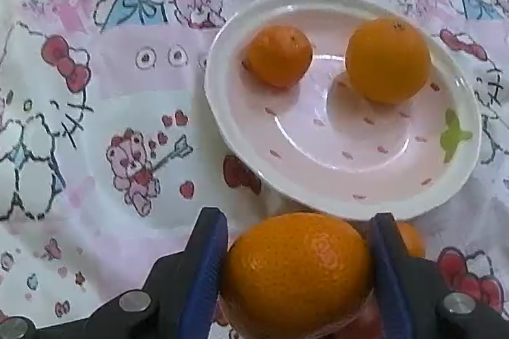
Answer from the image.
1. If a gradient fades the image to black at its bottom edge, which of the small mandarin @ (x=278, y=55) or the red fruit @ (x=360, y=331) would be dimmed more?
The red fruit.
2. Where should a highlight box go to cover the Hello Kitty cloth @ (x=55, y=87), right or left?
Left.
3. If the aim is to nudge the red fruit @ (x=360, y=331) so it ends up nearer the small mandarin @ (x=278, y=55), should the gripper contact the red fruit @ (x=360, y=331) on its right or left side from the camera's perspective?
Right.
4. Pushing the orange @ (x=386, y=63) in a straight line until it touches the small mandarin @ (x=278, y=55): which way does the orange @ (x=386, y=63) travel in the camera's view, left or right?
Left.
5. To centre the pink plate @ (x=429, y=190) in the photo, should the camera be panned right or left?
Right.
